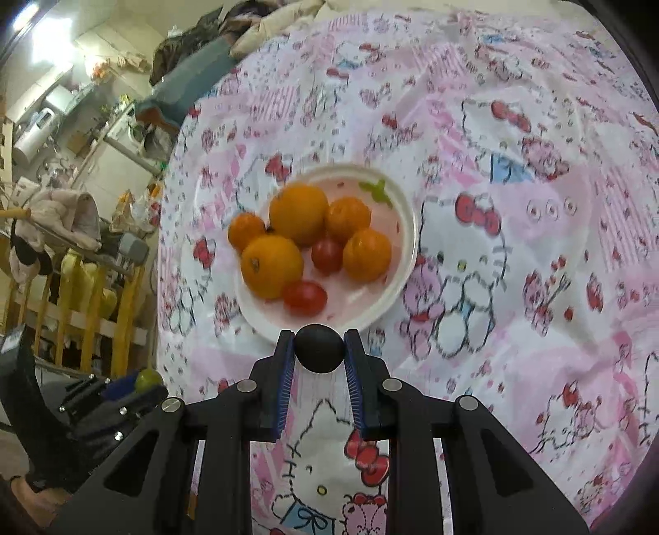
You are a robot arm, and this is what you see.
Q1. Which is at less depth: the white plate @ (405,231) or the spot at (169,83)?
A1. the white plate @ (405,231)

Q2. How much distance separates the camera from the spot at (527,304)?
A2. 0.150m

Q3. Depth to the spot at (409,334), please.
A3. 0.185m

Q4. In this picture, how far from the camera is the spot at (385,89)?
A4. 0.300m

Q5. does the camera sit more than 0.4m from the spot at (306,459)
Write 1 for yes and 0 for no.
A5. 0

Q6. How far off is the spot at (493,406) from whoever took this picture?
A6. 0.129m

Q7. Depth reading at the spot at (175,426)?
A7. 0.056m

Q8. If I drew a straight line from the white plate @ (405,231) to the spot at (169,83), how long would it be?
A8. 0.559m

